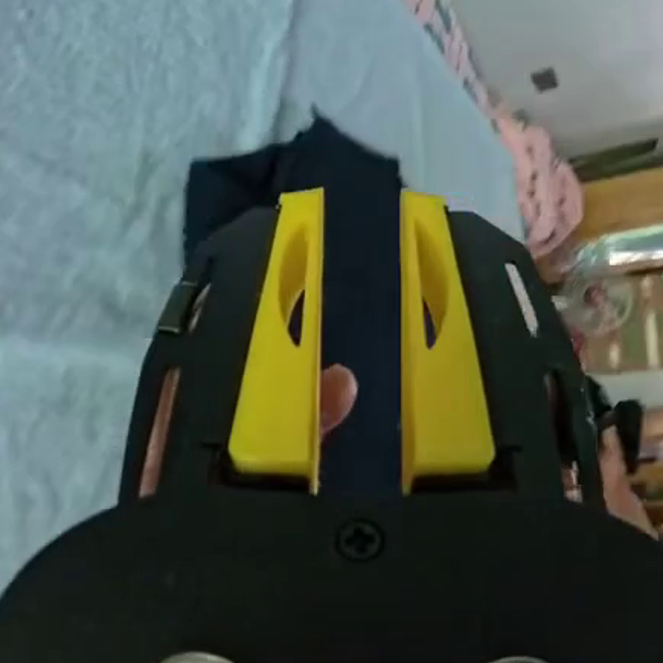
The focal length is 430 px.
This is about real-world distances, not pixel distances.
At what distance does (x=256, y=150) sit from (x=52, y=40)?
0.153 metres

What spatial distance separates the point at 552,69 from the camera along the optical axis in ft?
3.924

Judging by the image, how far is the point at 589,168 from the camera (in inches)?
98.13

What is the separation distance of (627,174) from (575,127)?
3.708 feet

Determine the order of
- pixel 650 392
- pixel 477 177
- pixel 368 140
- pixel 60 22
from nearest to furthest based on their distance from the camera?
pixel 60 22, pixel 368 140, pixel 477 177, pixel 650 392

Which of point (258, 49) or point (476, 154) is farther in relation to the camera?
point (476, 154)

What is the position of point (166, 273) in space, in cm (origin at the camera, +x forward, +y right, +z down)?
(22.8, -9.0, -2.8)

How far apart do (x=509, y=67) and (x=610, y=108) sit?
755 millimetres

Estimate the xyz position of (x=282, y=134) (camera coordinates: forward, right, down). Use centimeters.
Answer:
(30.2, -3.9, -14.6)

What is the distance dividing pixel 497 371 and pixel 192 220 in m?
0.207

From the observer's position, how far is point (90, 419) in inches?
7.57

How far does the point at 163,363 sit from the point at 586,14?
4.611 ft

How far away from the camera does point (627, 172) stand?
2.470m

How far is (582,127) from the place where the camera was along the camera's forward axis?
177.1cm

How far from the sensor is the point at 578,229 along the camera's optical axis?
8.807ft

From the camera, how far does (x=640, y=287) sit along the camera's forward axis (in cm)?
234.2

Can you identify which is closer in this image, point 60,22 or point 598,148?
point 60,22

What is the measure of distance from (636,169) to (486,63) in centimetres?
208.8

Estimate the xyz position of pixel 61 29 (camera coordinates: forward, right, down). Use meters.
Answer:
(0.159, -0.144, -0.142)

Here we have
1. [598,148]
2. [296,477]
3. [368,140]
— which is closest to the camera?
[296,477]

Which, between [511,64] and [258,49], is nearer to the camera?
[258,49]

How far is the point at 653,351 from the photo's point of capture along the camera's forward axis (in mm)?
2402

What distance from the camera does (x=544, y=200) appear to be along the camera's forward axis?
61.29 inches
